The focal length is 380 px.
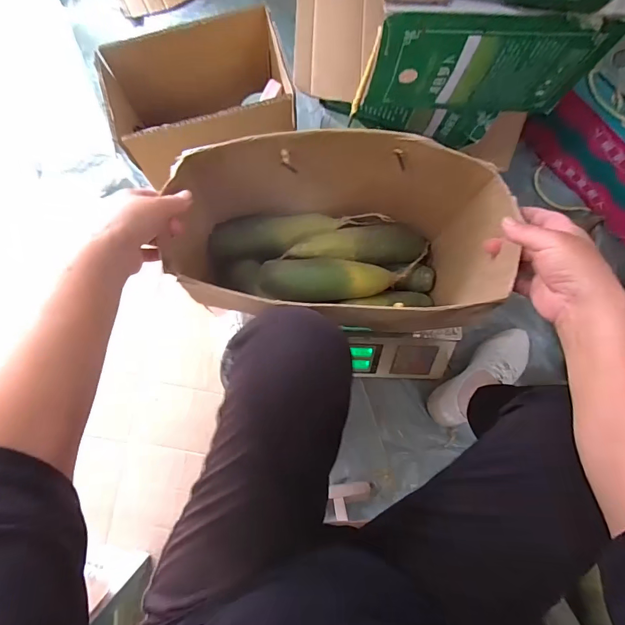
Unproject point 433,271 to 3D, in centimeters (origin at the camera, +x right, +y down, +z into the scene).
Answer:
(19.1, -6.0, 63.2)

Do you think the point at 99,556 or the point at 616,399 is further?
the point at 99,556

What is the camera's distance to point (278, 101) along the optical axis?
563 millimetres

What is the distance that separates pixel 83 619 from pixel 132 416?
56.1 cm

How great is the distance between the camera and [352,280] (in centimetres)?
52.2

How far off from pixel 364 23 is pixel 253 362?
0.518 meters

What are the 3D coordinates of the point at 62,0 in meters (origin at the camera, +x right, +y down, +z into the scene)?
(-0.537, -0.654, 0.833)

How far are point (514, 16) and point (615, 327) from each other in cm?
33.2

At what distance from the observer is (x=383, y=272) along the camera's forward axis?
0.538 metres

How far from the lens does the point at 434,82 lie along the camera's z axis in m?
0.506

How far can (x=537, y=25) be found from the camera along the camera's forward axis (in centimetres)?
42.6

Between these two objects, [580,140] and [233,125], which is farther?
[580,140]

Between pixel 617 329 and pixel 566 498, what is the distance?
14.6cm

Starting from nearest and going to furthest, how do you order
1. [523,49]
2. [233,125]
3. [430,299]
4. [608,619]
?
1. [608,619]
2. [523,49]
3. [233,125]
4. [430,299]

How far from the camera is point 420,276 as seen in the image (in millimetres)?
611

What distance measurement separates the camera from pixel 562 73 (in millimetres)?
505

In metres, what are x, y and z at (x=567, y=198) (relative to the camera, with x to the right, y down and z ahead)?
(0.532, -0.229, 0.866)

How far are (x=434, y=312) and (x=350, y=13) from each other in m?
0.456

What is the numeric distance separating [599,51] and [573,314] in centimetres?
33.7

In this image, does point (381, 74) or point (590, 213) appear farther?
point (590, 213)

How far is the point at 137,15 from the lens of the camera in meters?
0.843

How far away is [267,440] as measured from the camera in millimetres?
342

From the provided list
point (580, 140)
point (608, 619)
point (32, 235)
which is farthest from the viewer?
point (32, 235)
